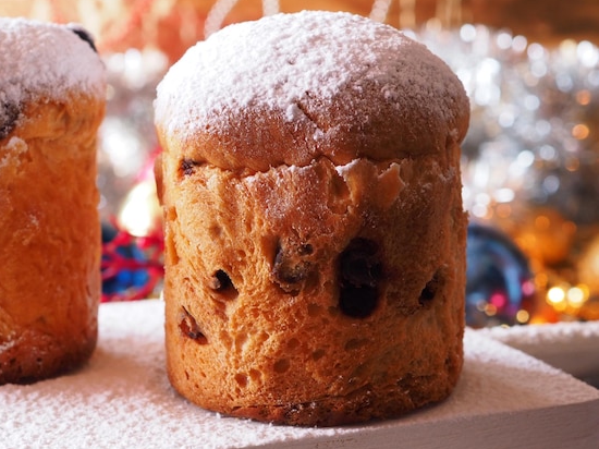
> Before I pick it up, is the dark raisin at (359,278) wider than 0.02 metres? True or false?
False.
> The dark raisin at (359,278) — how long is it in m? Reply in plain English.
Roughly 0.018 metres.
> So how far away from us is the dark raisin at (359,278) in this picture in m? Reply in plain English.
Around 0.274 metres.
